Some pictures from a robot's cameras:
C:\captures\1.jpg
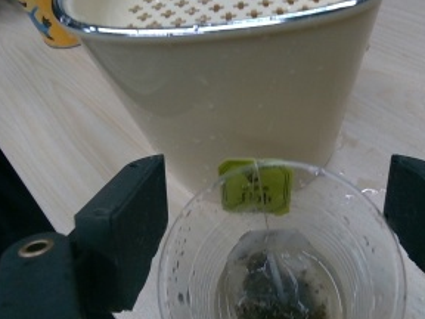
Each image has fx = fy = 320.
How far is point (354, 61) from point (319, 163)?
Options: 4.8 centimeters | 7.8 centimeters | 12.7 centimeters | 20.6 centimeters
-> 7.8 centimeters
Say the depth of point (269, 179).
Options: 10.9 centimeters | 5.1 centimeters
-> 10.9 centimeters
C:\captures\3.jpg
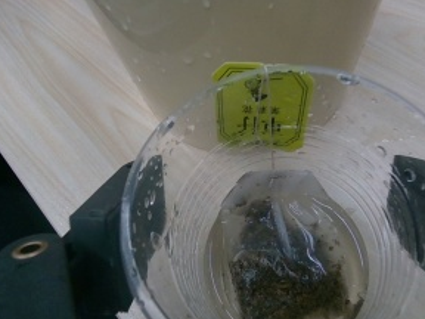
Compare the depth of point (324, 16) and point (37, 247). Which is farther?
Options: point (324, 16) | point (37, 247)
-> point (324, 16)
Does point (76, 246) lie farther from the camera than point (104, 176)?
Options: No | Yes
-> No
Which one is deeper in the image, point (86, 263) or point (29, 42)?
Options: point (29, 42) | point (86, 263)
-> point (29, 42)
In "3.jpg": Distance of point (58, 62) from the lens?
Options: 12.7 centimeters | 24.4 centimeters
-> 24.4 centimeters
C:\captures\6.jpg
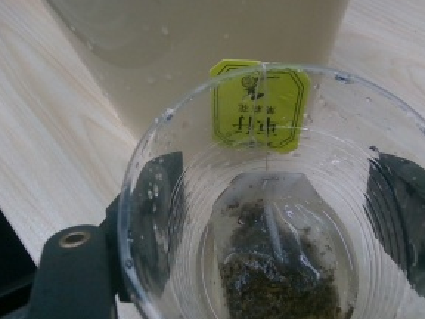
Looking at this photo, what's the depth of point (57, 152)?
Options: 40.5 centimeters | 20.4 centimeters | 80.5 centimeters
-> 20.4 centimeters
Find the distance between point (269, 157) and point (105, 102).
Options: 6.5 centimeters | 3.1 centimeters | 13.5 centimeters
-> 13.5 centimeters
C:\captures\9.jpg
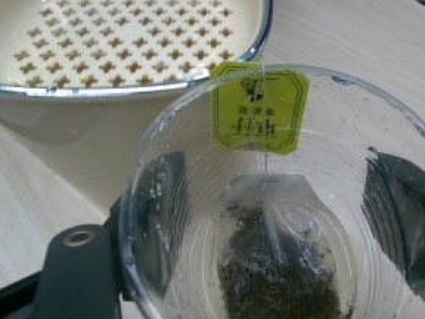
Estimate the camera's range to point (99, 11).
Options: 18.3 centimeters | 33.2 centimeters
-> 18.3 centimeters
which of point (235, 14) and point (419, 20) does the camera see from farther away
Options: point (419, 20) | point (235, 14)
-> point (419, 20)
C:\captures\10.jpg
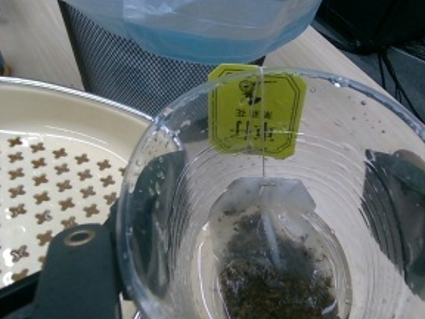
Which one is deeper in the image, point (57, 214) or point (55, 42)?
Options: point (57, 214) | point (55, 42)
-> point (55, 42)
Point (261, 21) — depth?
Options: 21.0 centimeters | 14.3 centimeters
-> 21.0 centimeters
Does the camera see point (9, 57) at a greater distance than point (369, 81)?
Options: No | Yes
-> No
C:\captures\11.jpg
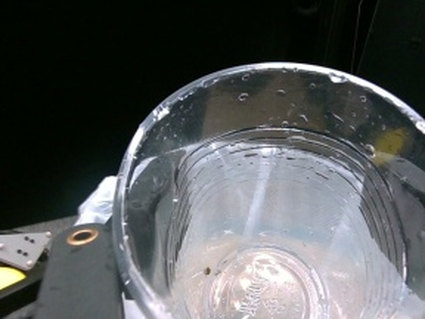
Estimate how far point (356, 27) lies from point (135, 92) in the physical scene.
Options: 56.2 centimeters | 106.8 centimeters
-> 106.8 centimeters
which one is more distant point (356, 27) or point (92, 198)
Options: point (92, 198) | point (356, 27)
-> point (356, 27)
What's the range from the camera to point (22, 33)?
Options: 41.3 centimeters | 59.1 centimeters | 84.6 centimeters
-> 84.6 centimeters
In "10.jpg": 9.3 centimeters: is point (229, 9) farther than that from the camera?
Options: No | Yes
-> Yes
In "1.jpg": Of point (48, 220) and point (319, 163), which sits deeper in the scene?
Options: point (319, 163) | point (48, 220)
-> point (48, 220)
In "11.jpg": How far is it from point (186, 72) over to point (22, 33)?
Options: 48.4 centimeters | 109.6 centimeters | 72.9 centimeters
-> 48.4 centimeters
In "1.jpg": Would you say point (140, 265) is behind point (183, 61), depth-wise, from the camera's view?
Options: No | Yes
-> No
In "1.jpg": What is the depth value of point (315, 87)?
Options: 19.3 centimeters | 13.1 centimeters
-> 13.1 centimeters
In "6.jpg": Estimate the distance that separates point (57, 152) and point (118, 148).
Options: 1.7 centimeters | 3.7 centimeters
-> 3.7 centimeters
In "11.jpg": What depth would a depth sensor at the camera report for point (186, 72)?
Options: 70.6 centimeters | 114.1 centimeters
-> 114.1 centimeters
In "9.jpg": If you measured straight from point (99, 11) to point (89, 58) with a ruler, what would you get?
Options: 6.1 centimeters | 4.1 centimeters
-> 4.1 centimeters
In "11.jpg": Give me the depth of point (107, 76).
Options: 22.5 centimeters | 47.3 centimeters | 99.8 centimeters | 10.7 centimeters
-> 99.8 centimeters
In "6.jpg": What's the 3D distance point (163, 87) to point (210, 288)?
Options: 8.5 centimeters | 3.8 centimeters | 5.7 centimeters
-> 8.5 centimeters
